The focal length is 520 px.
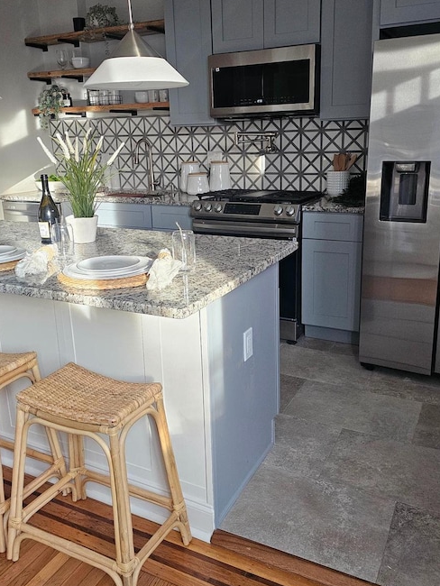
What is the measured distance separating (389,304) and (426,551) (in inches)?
58.2

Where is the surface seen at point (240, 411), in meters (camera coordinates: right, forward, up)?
(0.08, 2.06, -0.46)

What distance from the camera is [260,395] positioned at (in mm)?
2251

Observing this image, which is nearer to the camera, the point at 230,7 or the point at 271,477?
the point at 271,477

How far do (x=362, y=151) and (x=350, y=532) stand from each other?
2.62 metres

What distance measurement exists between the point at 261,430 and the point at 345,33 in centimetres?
253

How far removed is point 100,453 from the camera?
6.90ft

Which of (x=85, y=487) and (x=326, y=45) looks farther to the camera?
(x=326, y=45)

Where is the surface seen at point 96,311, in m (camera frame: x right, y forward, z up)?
(-0.44, 1.90, -0.07)

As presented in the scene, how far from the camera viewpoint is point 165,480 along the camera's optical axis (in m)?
1.95

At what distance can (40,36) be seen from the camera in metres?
4.70

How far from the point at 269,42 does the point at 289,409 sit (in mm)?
2443

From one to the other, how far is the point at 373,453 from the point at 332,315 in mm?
1273

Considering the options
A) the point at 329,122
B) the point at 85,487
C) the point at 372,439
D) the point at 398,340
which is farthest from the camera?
the point at 329,122

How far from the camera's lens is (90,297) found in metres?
1.63

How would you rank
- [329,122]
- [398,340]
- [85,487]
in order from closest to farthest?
[85,487] < [398,340] < [329,122]

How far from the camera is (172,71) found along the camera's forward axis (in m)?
1.85

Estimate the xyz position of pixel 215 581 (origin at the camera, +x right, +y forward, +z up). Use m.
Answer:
(-0.01, 1.74, -0.92)

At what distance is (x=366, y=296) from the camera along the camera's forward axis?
3114mm

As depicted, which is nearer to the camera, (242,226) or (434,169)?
(434,169)

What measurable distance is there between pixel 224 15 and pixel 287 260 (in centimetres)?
180

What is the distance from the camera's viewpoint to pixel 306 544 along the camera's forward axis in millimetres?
1893

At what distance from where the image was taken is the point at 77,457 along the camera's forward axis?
2065 mm
